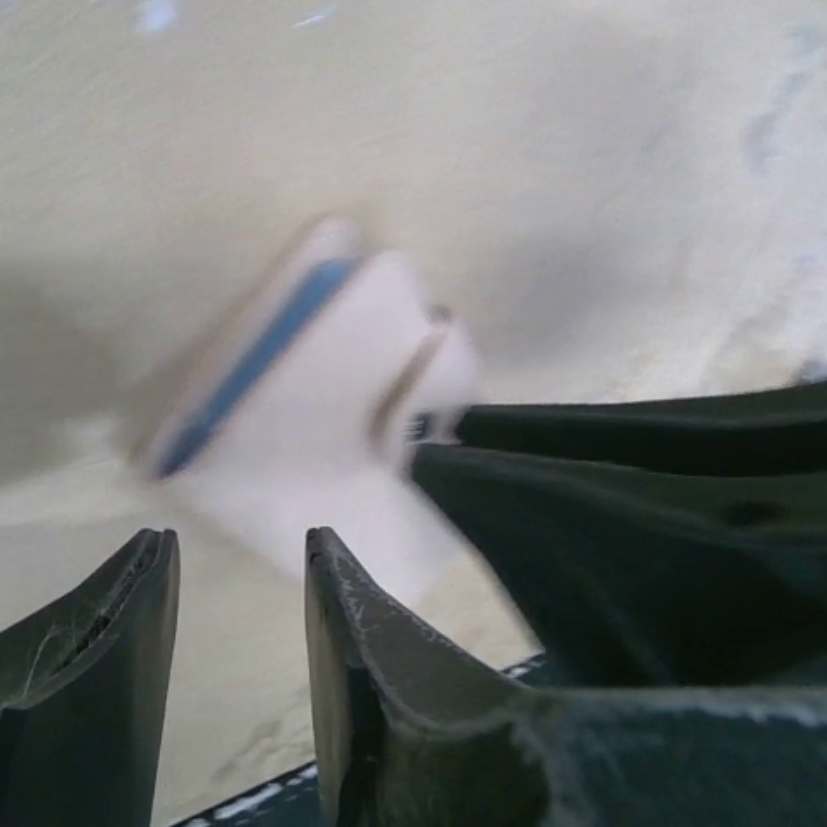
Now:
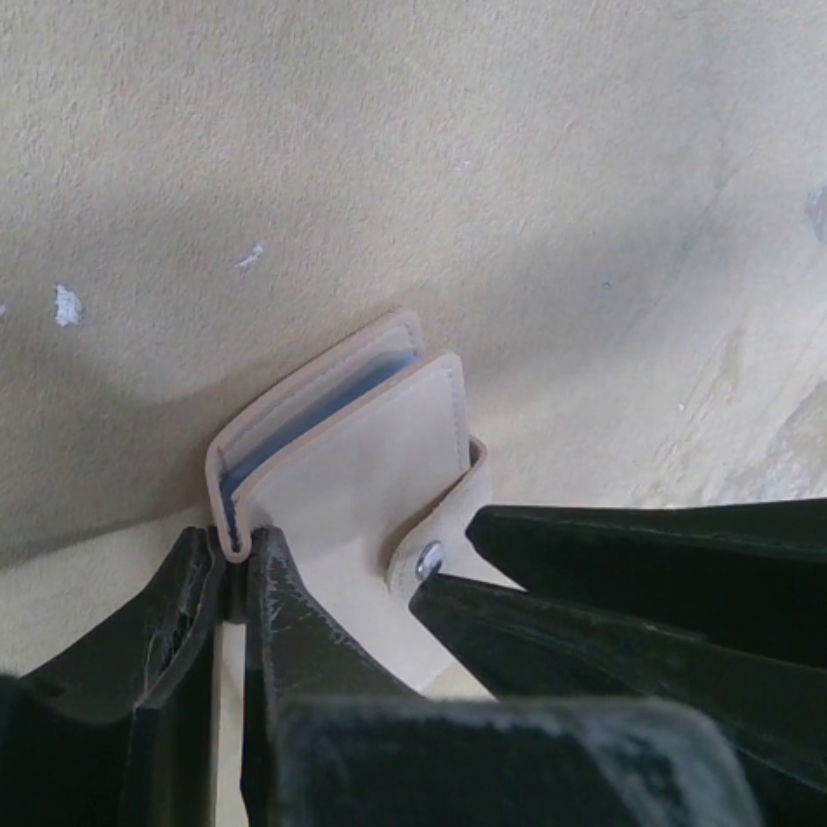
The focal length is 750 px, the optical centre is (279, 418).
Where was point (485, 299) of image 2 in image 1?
[498, 133]
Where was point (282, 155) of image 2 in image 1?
out of view
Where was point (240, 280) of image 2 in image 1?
[306, 37]
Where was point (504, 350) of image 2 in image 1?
[508, 192]
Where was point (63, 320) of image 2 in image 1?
[156, 23]
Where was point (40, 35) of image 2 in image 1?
out of view
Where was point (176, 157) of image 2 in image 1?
out of view
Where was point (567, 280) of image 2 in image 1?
[562, 138]
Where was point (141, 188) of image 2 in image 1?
out of view
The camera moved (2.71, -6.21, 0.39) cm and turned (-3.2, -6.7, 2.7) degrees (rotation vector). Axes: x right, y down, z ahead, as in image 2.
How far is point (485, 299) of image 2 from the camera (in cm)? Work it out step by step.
Match in image 1: (498, 133)
Lens distortion: small
Corrected for the turn = (498, 133) rotated by (3.2, 6.7, -2.7) degrees = (588, 58)
Parallax in y = 58 − 299 = -241 px
Pixels from centre = 58 − 418 = -360 px
Depth = (focal length × move down − pixels from centre × move ahead) / parallax = (750 × (-6.21) − (-360) × 0.39) / (-241) = (-4657.5 − (-140.4)) / (-241) = -4517.1 / (-241) = 18.7 cm
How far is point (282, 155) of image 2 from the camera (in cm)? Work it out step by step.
Match in image 1: out of view, so can't triangulate
Depth by eye ≈ 13.9 cm
